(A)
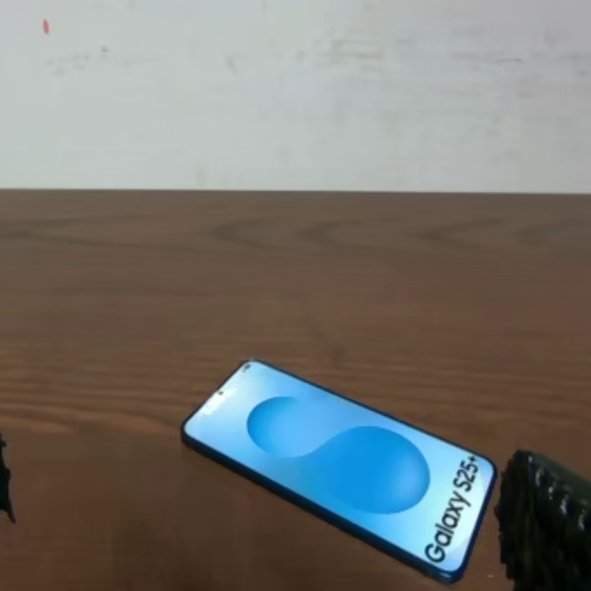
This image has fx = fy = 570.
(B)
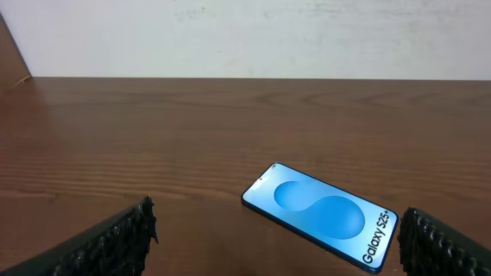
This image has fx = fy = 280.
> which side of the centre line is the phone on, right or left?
Right.
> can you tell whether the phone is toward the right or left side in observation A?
Right.
